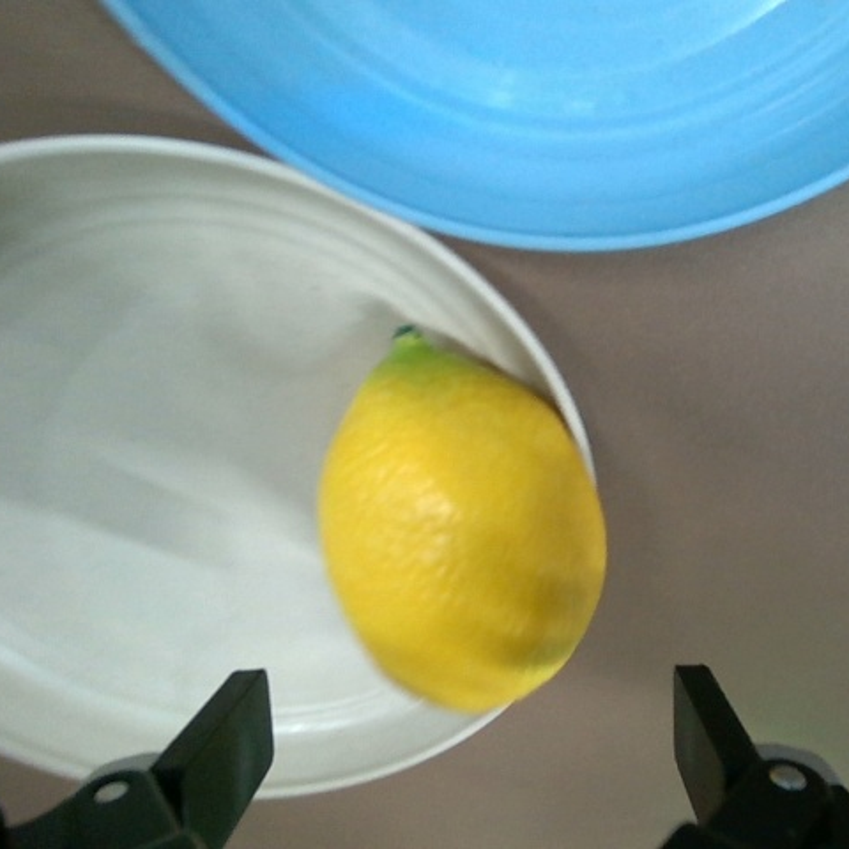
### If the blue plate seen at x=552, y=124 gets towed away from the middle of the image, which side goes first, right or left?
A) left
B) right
B

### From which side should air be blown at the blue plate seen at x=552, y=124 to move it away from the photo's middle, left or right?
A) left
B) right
A

